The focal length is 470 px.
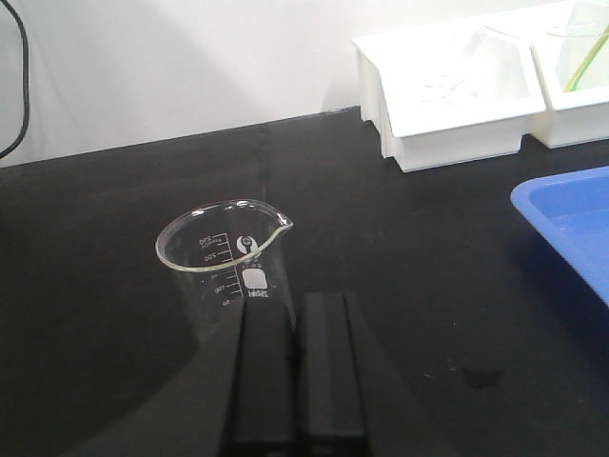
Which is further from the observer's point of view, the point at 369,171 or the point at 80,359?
the point at 369,171

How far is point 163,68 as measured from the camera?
718 mm

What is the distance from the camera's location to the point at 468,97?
59.1 cm

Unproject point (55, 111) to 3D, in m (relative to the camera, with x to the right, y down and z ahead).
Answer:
(-0.386, -0.158, 0.740)

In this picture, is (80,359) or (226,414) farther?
(80,359)

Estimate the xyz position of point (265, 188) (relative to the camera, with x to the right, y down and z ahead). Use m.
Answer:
(-0.040, -0.027, 0.549)

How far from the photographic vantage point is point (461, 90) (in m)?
0.61

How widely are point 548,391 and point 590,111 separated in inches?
13.52

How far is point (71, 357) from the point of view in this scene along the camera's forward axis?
355mm

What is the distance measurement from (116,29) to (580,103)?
0.61m

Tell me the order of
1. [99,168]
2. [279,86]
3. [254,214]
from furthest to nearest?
[279,86]
[99,168]
[254,214]

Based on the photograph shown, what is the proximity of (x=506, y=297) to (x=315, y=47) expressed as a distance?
0.50 meters

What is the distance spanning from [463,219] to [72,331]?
34.9 cm

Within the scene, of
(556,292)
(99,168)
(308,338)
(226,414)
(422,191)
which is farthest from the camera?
(99,168)

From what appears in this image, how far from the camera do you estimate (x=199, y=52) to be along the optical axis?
2.329 ft

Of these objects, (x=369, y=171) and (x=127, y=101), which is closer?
(x=369, y=171)

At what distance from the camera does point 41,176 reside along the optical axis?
698 mm

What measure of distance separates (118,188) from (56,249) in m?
0.14

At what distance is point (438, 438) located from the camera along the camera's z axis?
0.07 meters

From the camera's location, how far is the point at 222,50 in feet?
2.33

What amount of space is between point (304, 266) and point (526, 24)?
19.59 inches

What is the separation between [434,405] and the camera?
275 millimetres

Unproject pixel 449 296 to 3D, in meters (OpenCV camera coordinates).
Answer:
(0.110, 0.063, 0.349)
